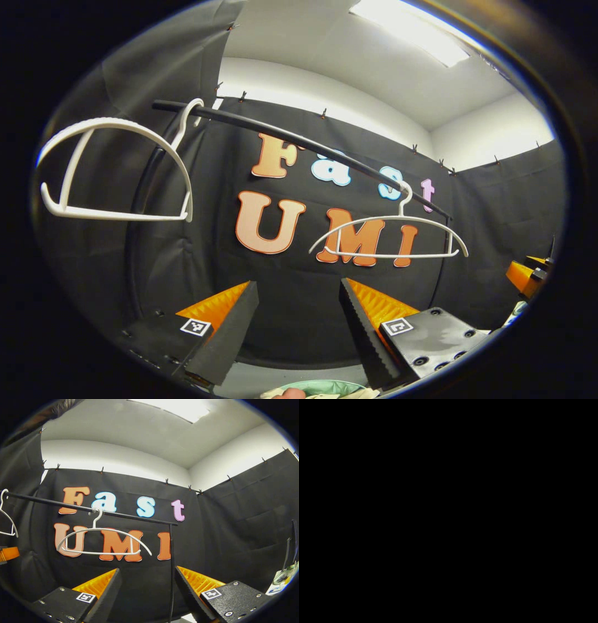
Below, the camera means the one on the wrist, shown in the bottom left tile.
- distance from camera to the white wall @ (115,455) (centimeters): 192
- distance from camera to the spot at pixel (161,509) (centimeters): 124
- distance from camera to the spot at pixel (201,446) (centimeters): 203
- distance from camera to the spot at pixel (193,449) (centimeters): 216
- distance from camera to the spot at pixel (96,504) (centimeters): 97
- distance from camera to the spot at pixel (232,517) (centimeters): 108
